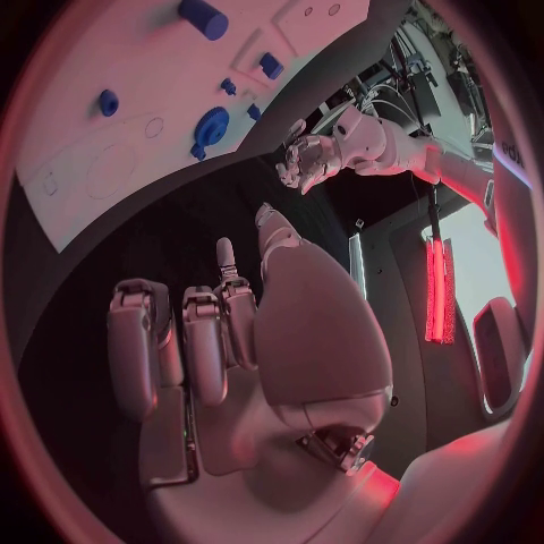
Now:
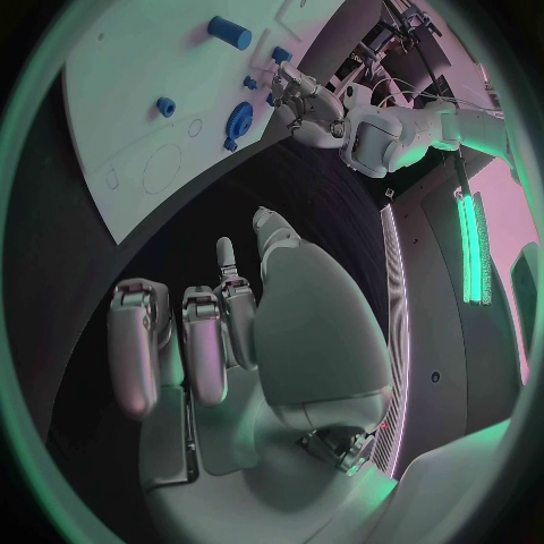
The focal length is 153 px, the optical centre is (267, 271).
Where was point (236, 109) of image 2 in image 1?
[208, 113]
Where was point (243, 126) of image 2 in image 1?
[215, 133]
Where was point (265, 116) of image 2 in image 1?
[244, 127]
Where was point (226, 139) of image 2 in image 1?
[193, 145]
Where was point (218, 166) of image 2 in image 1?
[183, 172]
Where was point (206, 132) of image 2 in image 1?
[169, 134]
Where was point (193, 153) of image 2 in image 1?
[150, 156]
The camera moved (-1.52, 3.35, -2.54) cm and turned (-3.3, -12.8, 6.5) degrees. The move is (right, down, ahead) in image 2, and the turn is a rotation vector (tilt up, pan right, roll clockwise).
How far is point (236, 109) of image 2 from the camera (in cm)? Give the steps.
Match in image 1: (208, 113)
Lens distortion: too large to triangulate
Estimated depth ≈ 19.6 cm
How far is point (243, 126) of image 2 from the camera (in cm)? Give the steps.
Match in image 1: (215, 133)
Lens distortion: too large to triangulate
Estimated depth ≈ 22.6 cm
